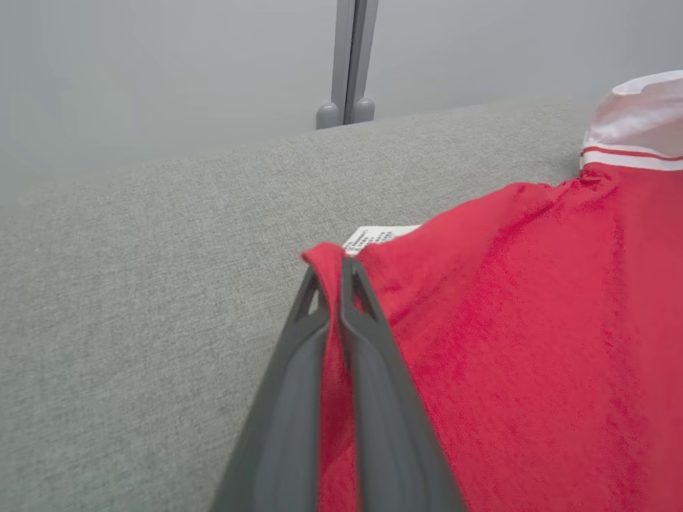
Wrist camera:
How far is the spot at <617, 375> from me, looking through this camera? 15 cm or so.
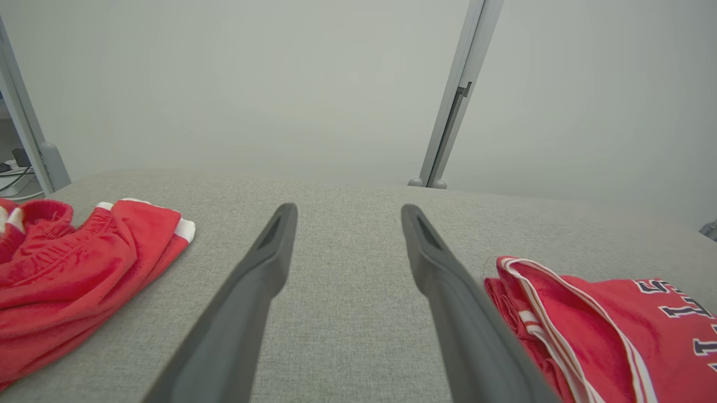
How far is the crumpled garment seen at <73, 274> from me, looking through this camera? 18 cm or so.
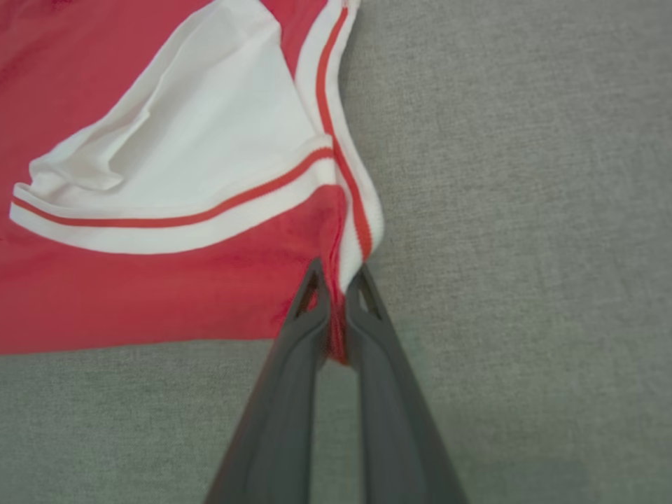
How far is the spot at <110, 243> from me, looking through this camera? 16 cm or so.
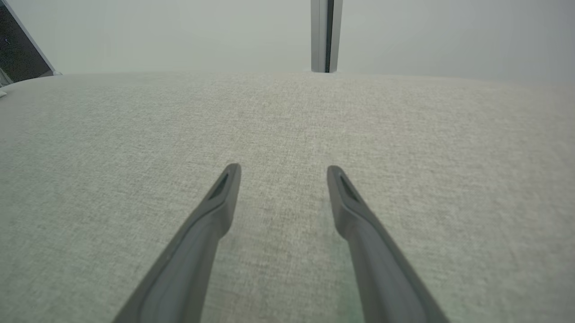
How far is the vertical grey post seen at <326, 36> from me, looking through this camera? 50 cm or so.
